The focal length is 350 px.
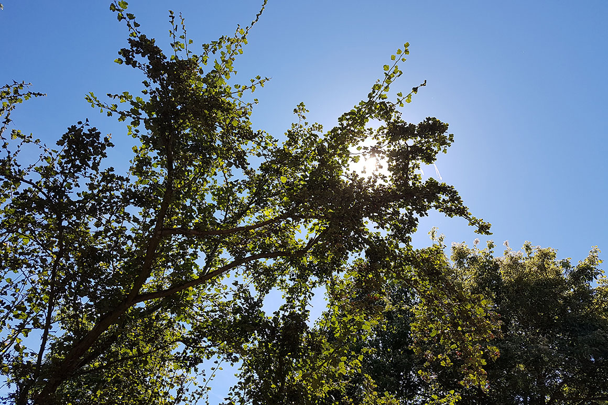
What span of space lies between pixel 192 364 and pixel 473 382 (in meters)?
5.09

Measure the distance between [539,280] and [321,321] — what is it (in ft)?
50.4

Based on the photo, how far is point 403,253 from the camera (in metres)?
6.48

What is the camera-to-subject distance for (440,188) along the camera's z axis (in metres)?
6.00

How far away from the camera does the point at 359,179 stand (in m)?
6.03

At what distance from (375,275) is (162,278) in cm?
438

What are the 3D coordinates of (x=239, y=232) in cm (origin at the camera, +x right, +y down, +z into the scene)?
(-130, 60, 707)

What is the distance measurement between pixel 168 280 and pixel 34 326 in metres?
2.45

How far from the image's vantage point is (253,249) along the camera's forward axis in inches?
300

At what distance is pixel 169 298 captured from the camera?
6.16 m

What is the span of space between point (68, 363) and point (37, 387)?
449mm

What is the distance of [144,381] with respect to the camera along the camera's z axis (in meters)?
7.35

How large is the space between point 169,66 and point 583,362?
19.5 meters

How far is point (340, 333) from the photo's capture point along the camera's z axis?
7.06 meters

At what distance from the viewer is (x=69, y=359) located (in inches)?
205

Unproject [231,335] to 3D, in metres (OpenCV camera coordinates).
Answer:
(-1.35, 2.49, 6.61)

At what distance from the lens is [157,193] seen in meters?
6.10

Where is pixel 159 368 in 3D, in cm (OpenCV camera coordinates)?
(-316, 363, 771)

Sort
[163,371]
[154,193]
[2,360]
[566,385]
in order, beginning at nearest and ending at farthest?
1. [2,360]
2. [154,193]
3. [163,371]
4. [566,385]

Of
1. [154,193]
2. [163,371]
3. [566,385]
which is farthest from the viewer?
[566,385]

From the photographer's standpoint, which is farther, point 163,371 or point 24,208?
point 163,371

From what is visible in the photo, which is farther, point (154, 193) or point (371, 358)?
point (371, 358)

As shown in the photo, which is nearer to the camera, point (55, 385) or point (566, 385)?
point (55, 385)
